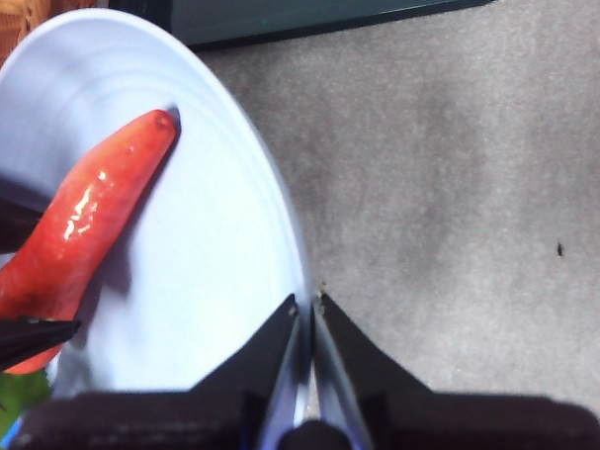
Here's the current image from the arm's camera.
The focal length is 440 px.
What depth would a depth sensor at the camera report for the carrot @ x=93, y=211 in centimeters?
approximately 18.1 centimeters
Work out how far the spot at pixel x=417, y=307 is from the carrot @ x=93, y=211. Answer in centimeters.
approximately 15.7 centimeters
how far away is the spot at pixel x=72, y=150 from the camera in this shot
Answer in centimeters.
approximately 20.0 centimeters
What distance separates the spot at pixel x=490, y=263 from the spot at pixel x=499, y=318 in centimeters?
approximately 2.6 centimeters
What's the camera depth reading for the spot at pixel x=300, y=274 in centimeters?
approximately 12.1 centimeters
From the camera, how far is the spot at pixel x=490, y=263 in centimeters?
approximately 21.3 centimeters
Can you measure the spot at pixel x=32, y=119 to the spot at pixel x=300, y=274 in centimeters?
approximately 14.7 centimeters
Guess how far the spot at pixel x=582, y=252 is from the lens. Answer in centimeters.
approximately 19.7 centimeters
